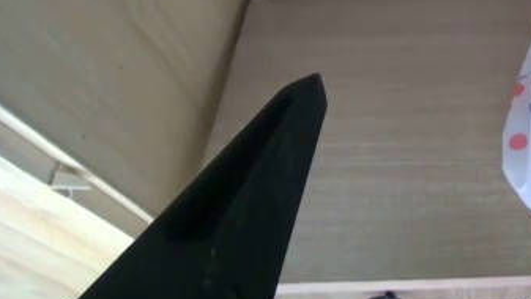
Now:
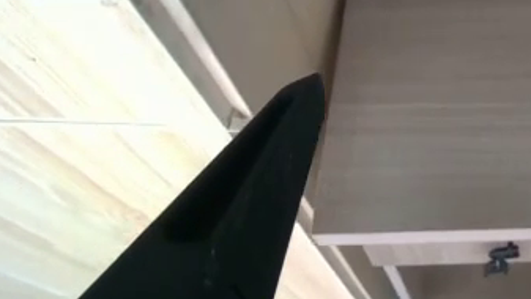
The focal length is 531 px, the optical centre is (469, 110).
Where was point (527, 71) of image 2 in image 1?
[418, 106]
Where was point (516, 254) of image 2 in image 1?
out of view
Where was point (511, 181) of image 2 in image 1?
[385, 228]
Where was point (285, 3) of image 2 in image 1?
[143, 43]
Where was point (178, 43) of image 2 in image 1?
out of view
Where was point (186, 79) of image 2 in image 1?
out of view
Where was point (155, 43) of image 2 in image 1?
out of view
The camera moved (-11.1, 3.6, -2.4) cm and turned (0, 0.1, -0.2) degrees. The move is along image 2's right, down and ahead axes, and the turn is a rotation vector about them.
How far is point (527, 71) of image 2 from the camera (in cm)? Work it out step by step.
Same point in image 1: (418, 106)
Lens distortion: small
Without the rotation = (418, 106) rotated by (0, -0.1, 0.2) degrees = (417, 106)
Parallax in x = 417 - 527 = -110 px
Pixels from centre = 417 - 469 = -52 px
Depth = (focal length * move right - pixels from centre * move ahead) / parallax = (531 * (-11.1) - (-52) * (-2.4)) / (-110) = (-5894.1 - 124.8) / (-110) = -6018.9 / (-110) = 54.7 cm
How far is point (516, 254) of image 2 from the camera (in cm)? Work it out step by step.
Same point in image 1: out of view, so can't triangulate
Depth: about 49.7 cm
